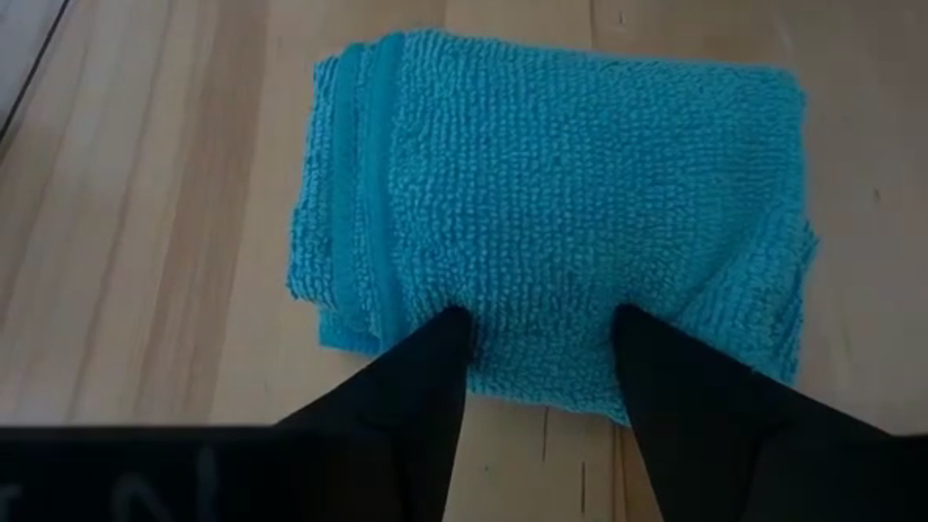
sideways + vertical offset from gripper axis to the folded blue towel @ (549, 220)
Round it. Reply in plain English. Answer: Shift 0 inches left and 1 inch up.
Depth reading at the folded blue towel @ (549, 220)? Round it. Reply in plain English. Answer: Roughly 4 inches from the viewpoint.
